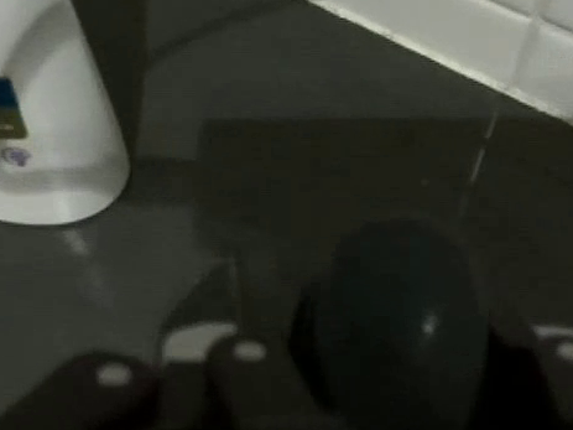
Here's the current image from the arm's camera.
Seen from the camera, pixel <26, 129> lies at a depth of 10.1 inches.
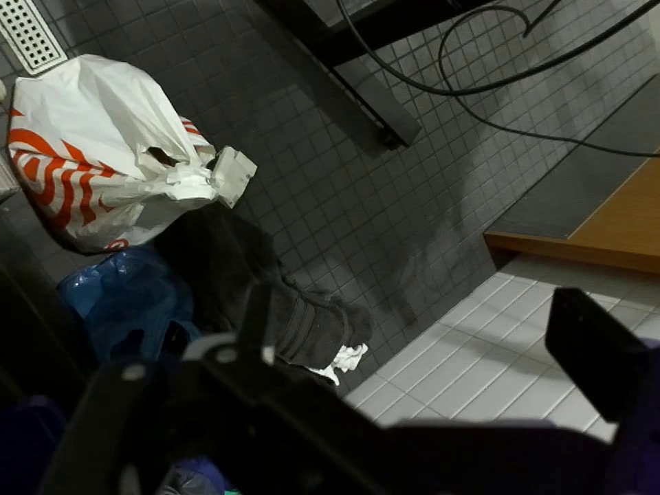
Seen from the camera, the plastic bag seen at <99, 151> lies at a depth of 31.2 inches.
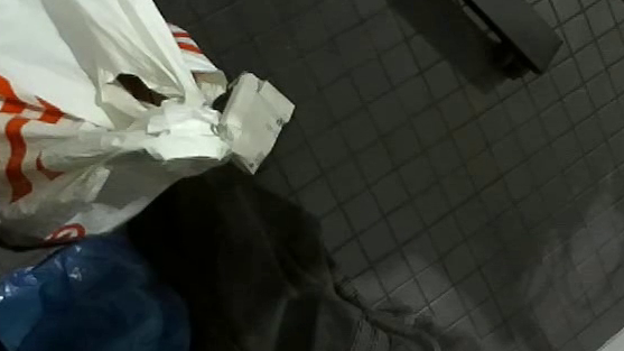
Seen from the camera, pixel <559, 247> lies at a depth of 54.8 inches.
